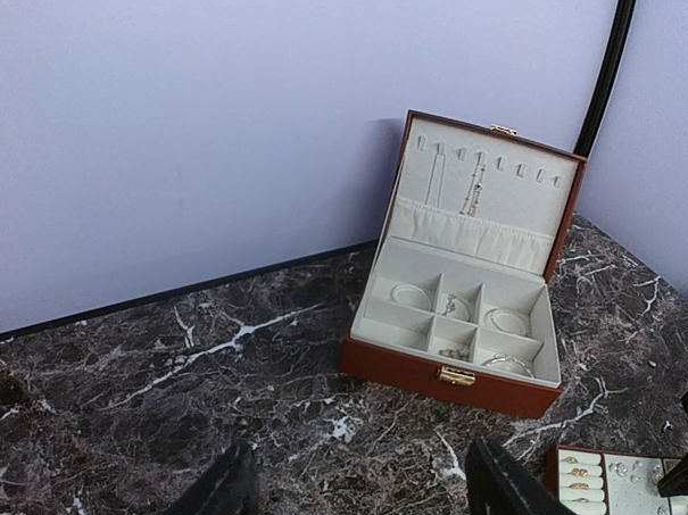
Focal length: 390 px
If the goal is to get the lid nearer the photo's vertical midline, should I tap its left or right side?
Right
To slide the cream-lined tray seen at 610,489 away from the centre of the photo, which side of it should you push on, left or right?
Left
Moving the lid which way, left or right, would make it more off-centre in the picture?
Right
